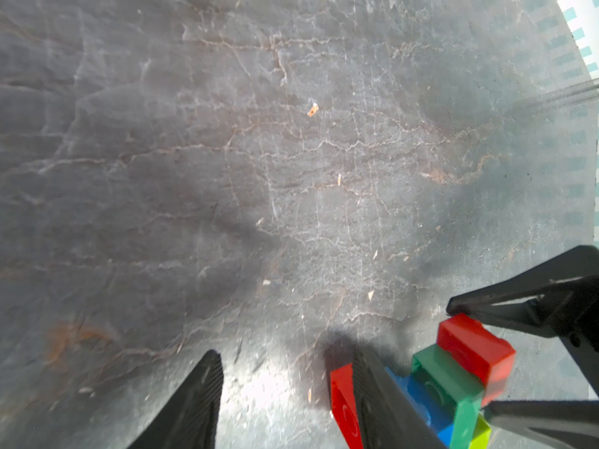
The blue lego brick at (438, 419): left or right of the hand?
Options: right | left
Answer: right
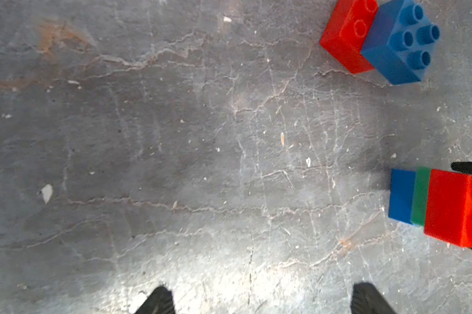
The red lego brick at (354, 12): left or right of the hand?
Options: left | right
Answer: right
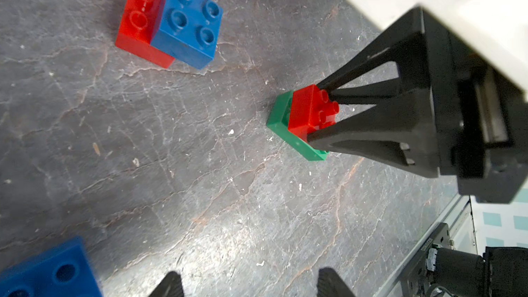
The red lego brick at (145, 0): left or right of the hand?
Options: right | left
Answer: left
